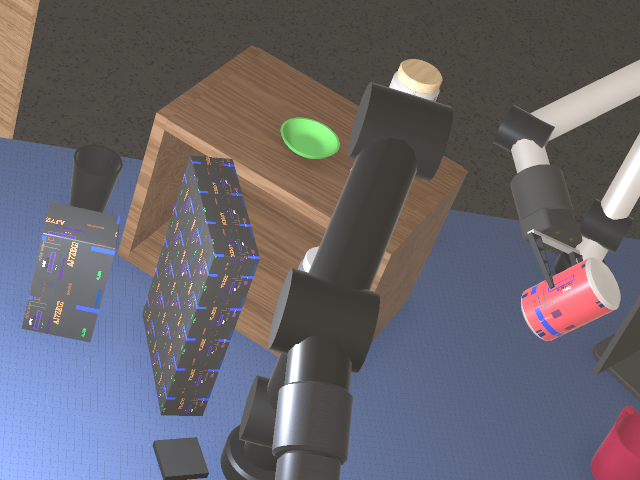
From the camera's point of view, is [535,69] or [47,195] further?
[535,69]

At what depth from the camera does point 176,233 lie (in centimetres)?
171.9

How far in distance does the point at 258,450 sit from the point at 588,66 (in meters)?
2.779

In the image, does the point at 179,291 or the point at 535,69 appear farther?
the point at 535,69

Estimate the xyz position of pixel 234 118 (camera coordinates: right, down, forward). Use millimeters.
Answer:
(-111, -158, 1811)

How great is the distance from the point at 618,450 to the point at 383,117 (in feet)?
2.300

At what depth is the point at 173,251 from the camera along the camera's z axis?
5.664 ft

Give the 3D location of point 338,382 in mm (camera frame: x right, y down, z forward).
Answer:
(17, 129, 1258)

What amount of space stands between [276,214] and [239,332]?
0.249 metres

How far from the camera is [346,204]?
1.335m

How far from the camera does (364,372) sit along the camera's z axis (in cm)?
189.8

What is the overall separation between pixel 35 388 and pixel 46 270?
145mm

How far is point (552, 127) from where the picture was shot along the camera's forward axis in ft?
6.272

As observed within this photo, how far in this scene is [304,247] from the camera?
2029 millimetres

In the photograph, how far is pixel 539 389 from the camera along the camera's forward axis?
197.8 centimetres

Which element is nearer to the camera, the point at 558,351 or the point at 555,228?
the point at 555,228

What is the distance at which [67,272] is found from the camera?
1.709 metres
